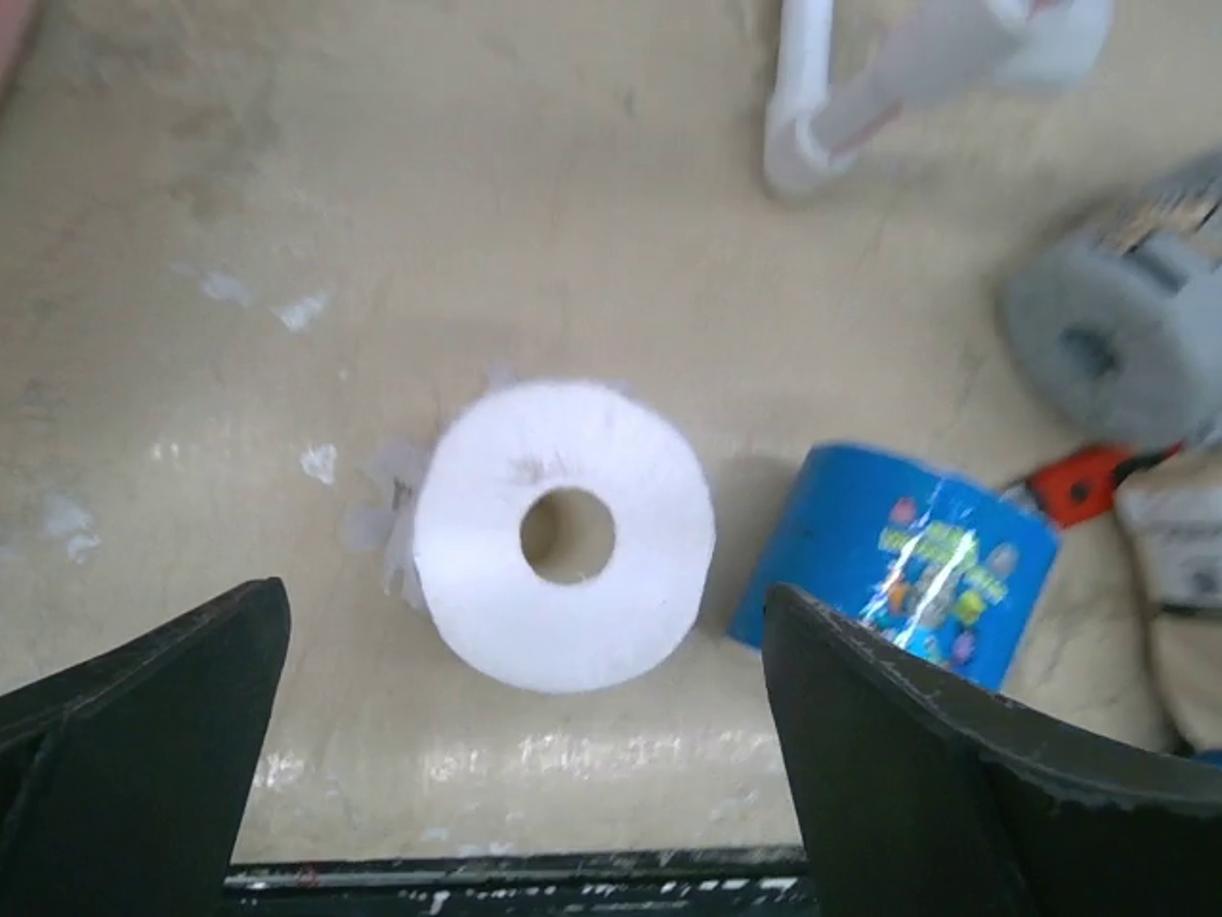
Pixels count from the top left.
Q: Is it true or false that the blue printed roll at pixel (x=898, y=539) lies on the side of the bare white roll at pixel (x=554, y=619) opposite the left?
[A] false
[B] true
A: B
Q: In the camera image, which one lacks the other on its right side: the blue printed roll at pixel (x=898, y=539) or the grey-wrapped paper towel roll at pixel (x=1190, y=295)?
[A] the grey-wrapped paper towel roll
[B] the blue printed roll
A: A
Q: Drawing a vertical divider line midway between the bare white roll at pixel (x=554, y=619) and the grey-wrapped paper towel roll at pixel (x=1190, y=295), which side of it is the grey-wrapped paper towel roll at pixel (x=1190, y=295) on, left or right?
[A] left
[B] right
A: B
